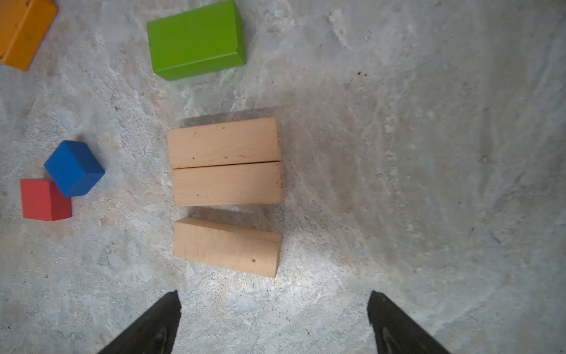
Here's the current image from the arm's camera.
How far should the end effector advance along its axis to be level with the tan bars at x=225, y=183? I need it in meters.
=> ~0.057 meters
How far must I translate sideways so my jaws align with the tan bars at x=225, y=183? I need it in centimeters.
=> left 3.0 centimeters
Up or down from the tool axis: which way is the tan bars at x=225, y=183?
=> up
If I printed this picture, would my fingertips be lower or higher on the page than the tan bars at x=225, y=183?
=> lower
